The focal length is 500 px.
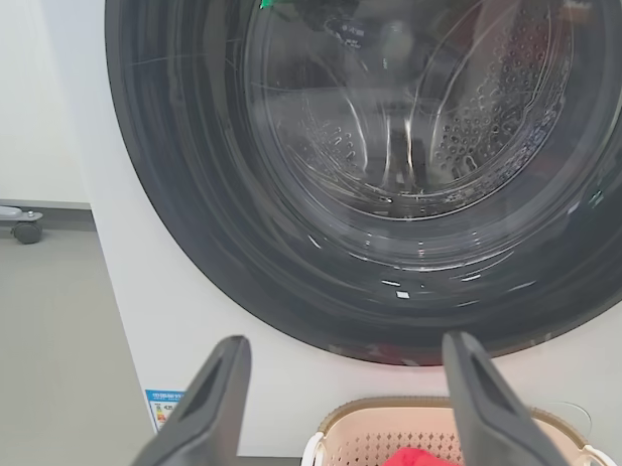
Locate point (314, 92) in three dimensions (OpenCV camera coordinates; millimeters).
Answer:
(3, -116, 419)

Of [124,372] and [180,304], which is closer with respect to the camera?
[180,304]

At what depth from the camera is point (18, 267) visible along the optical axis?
1015 mm

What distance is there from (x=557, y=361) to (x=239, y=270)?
1.103 feet

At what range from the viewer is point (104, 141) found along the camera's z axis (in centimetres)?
41.4

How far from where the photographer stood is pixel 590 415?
0.523m

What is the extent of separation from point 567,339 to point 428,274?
16.9 cm

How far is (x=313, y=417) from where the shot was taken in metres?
0.545

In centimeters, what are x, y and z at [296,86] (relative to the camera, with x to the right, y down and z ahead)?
(-1.1, -11.9, 41.3)

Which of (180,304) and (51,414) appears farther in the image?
(51,414)

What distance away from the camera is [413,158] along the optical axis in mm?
445

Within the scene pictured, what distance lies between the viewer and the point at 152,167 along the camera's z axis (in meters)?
0.388

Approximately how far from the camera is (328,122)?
432mm

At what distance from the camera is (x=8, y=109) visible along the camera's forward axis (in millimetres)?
981

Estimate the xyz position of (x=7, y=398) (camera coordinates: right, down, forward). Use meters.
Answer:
(-0.427, 0.235, 0.698)

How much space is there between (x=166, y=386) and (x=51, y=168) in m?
0.689

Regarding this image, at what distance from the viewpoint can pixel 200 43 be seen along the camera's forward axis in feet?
1.238

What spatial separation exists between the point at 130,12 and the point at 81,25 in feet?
0.178

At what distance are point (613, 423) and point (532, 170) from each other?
0.319 m

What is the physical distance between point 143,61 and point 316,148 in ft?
0.504

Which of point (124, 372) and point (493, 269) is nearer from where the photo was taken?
point (493, 269)
